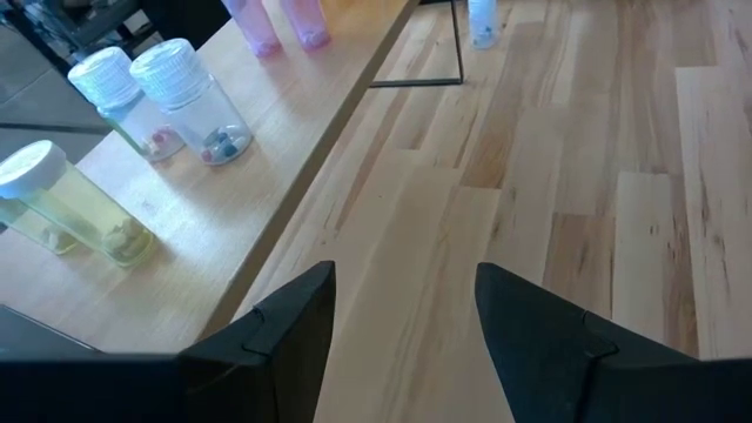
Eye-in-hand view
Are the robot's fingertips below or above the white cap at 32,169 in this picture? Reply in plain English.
The robot's fingertips appear below the white cap at 32,169 in the picture.
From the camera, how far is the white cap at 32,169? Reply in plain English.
From where the picture was taken, the white cap at 32,169 is about 14.3 centimeters away.
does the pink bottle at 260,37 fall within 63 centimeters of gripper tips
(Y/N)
Y.
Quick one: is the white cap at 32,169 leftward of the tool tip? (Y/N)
Y.
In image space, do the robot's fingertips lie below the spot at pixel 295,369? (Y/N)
N.
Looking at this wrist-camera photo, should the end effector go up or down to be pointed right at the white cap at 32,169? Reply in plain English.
To be aimed dead at the white cap at 32,169, I should move in my camera view up.
